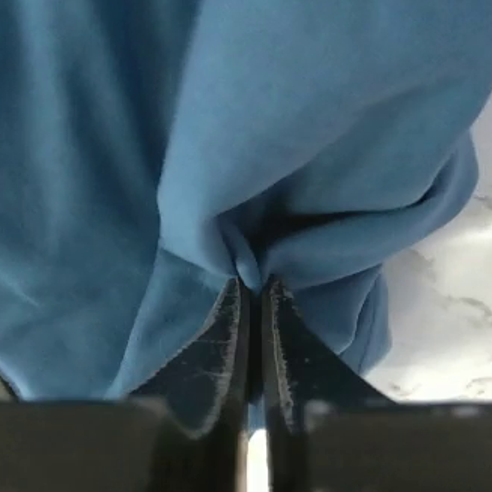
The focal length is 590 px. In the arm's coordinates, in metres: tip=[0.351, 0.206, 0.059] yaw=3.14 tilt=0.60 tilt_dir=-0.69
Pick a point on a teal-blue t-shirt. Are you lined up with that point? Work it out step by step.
Teal-blue t-shirt: pixel (238, 78)
Spot straight below the gripper: (334, 211)
Offset right in the picture ≈ 0.006 m, ignoring height (the point only appears left of the landing spot because of the viewpoint)
Offset up in the picture ≈ 0.061 m
Picture right, in the arm's axes = (cos(yaw), sin(yaw)) = (cos(3.14), sin(3.14)) = (-1.000, 0.002)
Picture up, in the arm's axes = (-sin(yaw), cos(yaw)) = (-0.002, -1.000)
Move = offset right × picture right + offset up × picture up = 0.006 × (-1.000, 0.002) + 0.061 × (-0.002, -1.000) = (-0.006, -0.061) m
Target = tip + move = (0.351, 0.206) + (-0.006, -0.061) = (0.345, 0.145) m
Length of the move = √((-0.006)² + (-0.061)²) = 0.061 m
Lined up (within 0.02 m)? 0.061 ≥ 0.02, so no
